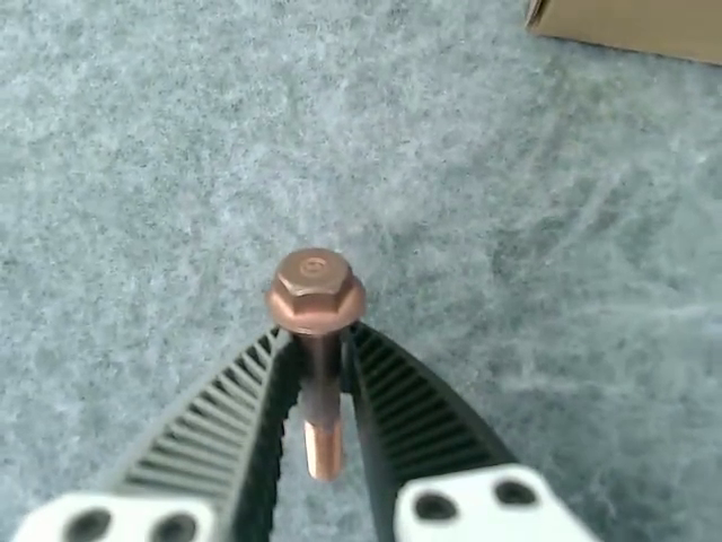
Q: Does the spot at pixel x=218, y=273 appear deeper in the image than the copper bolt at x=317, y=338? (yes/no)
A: Yes
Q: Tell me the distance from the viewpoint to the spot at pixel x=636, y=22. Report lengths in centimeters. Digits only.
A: 15.2
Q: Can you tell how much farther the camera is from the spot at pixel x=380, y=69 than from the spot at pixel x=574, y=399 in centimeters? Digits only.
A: 2.3
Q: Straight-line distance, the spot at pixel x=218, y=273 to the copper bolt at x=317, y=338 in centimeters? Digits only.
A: 6.1
